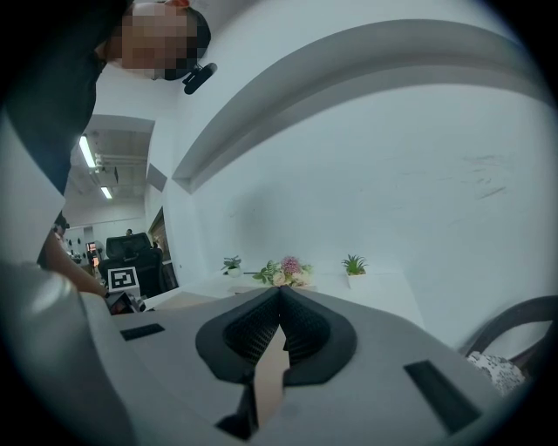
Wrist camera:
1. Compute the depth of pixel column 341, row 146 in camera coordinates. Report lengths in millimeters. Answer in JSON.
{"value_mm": 357}
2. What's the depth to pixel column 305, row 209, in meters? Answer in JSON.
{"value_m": 0.452}
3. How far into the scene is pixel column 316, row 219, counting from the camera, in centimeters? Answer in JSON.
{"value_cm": 43.4}
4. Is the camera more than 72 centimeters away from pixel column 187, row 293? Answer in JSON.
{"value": false}
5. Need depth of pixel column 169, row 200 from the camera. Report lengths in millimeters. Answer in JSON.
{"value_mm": 871}
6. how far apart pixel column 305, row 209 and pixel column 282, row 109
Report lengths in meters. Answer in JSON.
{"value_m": 0.429}
